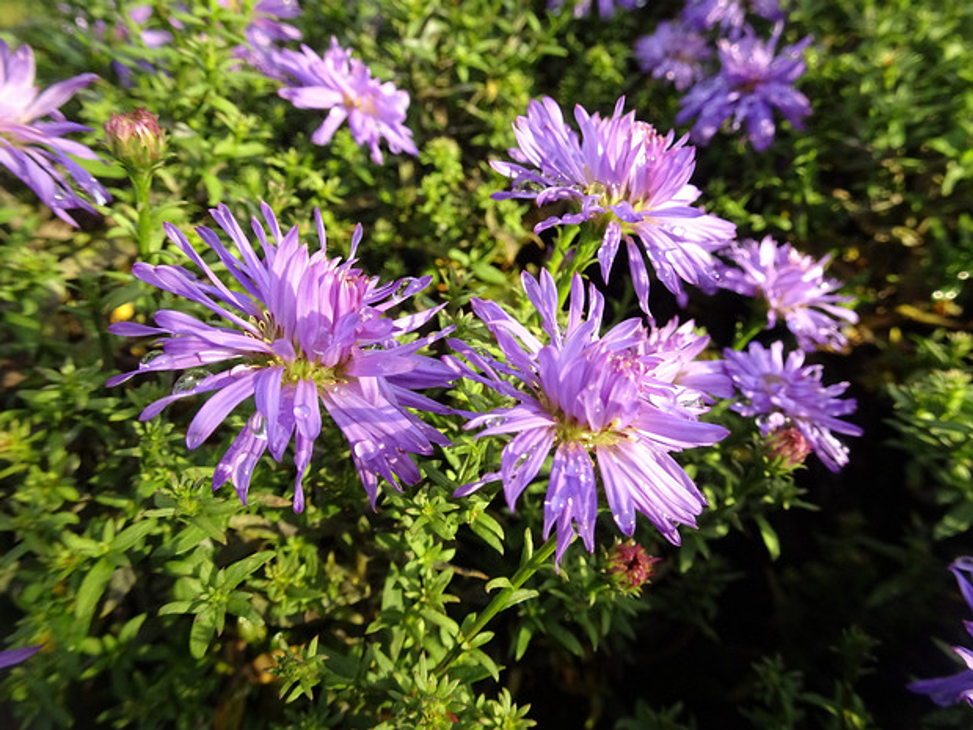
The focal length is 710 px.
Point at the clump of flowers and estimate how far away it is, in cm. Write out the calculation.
Pixel: (294, 355)
Opposite edges: (134, 267), (444, 437)
Size in pixels = √((444 - 134)² + (437 - 267)²) = 354 px
Real size ≈ 4.1 cm
Depth = focal length · real size / size in pixels = 710 · 4.1 / 354 = 8.2 cm
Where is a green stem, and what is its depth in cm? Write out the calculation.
Pixel: (496, 605)
Opposite edges: (435, 674), (556, 536)
Size in pixels = √((556 - 435)² + (674 - 536)²) = 184 px
Real size ≈ 2.3 cm
Depth = focal length · real size / size in pixels = 710 · 2.3 / 184 = 8.9 cm
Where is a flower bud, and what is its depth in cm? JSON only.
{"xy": [135, 138], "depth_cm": 9.6}
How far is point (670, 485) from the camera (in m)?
0.083
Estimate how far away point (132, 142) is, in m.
0.096
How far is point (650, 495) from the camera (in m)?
0.083
